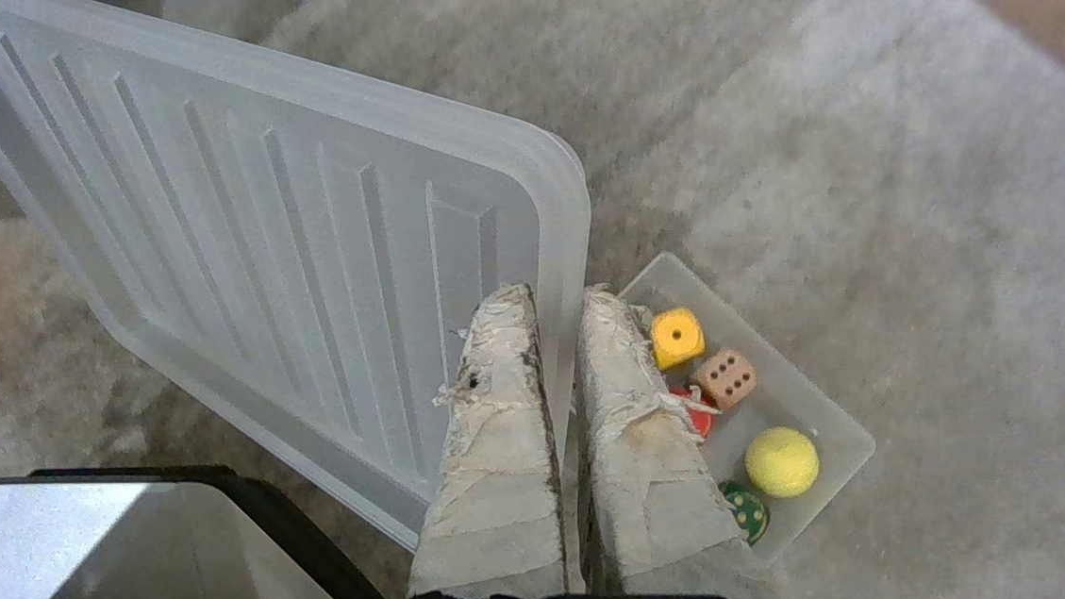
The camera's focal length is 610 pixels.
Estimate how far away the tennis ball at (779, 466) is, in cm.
57.5
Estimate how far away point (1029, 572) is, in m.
0.60
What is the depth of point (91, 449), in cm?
67.5
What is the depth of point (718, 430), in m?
0.63
